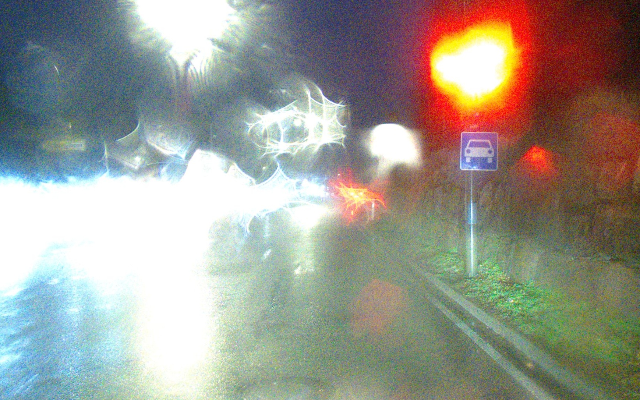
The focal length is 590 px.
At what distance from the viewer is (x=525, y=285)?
331 inches

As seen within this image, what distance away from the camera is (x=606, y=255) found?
641cm

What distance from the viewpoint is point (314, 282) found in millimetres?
10128

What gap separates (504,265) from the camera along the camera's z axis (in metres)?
9.44

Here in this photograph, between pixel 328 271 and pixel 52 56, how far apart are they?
1217 centimetres

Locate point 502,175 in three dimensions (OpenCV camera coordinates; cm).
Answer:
(298, -38, 963)

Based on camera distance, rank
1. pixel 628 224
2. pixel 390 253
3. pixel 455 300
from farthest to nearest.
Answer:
1. pixel 390 253
2. pixel 455 300
3. pixel 628 224

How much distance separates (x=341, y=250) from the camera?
52.8 feet

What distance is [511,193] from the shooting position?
31.5 ft

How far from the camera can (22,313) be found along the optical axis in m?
7.33

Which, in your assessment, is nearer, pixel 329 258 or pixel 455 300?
pixel 455 300

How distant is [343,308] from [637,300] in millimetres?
3538

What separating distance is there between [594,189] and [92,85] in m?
16.3

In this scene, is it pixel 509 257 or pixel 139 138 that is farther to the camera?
pixel 139 138

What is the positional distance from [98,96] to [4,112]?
2.71 m

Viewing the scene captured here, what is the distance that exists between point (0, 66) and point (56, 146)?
267 cm

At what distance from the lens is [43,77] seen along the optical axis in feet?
60.2

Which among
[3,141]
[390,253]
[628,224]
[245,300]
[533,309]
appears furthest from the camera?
[3,141]

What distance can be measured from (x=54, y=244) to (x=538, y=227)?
15.0m

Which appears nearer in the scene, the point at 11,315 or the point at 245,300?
the point at 11,315

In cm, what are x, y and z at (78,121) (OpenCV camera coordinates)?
(-759, -237, 1886)

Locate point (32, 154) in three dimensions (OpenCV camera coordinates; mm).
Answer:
(-8876, -1356, 18513)

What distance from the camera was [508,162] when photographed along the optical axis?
965cm
